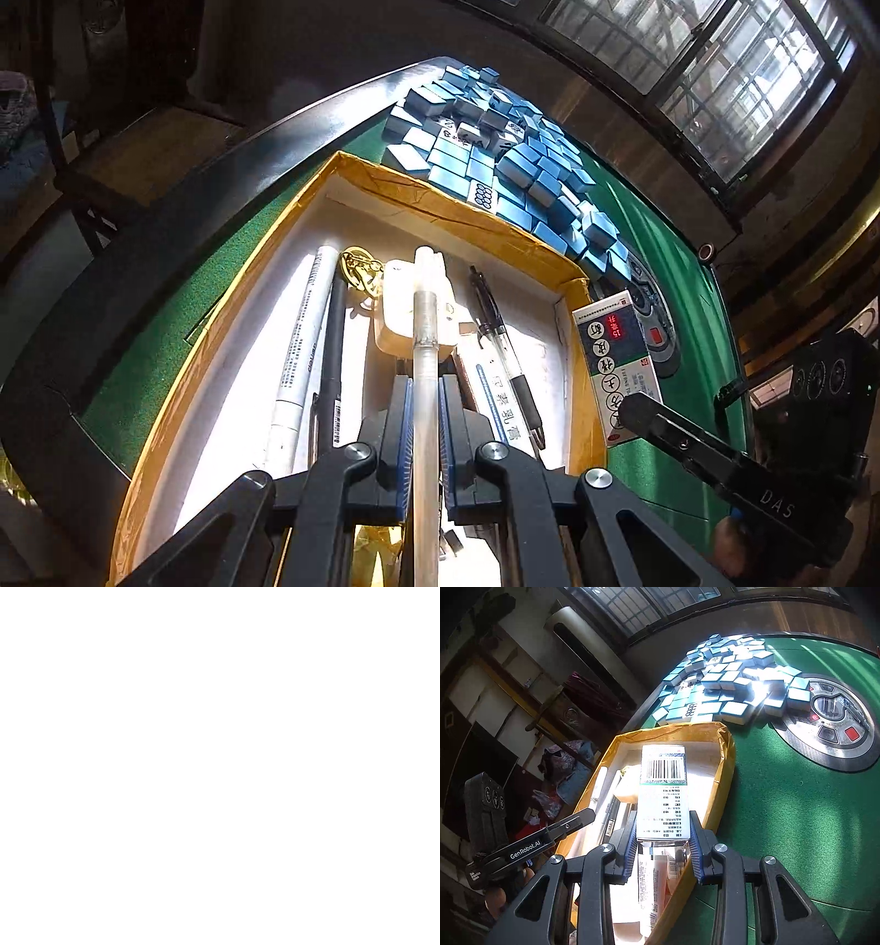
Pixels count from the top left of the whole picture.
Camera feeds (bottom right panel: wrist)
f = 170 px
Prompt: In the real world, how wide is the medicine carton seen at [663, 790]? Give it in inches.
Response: 1.4

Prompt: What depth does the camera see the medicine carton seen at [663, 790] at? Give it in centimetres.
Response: 11.7

